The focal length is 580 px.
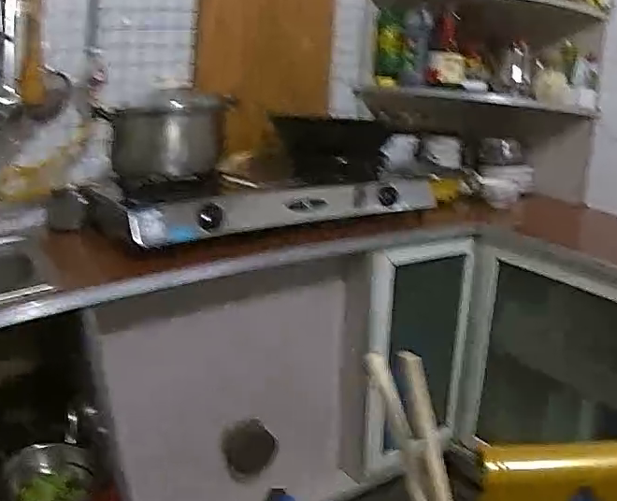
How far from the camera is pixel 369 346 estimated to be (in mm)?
1250

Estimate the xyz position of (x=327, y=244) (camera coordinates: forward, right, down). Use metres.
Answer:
(1.110, 0.036, -0.012)

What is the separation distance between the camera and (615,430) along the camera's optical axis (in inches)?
43.13

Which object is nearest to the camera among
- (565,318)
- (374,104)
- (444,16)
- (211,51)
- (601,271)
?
(601,271)

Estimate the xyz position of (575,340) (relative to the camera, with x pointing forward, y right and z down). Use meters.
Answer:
(1.178, 0.591, 0.190)

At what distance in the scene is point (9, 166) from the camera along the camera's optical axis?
122.3 cm

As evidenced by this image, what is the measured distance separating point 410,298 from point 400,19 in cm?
92.5

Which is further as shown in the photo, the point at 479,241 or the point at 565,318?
the point at 479,241

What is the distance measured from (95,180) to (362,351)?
77.2cm

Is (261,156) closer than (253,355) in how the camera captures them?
No

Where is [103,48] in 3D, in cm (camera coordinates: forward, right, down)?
(131.7, -52.1, -51.1)

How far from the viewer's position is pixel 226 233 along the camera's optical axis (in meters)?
1.065

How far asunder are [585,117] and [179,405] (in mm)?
1454

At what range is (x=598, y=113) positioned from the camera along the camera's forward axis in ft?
5.303

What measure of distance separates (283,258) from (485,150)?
1018mm

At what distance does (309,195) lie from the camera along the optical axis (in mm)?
1162

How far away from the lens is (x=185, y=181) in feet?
3.936

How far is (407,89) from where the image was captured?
65.93 inches

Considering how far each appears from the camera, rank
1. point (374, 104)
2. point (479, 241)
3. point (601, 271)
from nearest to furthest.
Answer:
point (601, 271)
point (479, 241)
point (374, 104)

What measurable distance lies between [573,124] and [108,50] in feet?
4.554

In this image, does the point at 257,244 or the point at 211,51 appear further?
the point at 211,51

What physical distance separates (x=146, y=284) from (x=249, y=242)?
0.785 feet

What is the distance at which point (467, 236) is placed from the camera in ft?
4.410
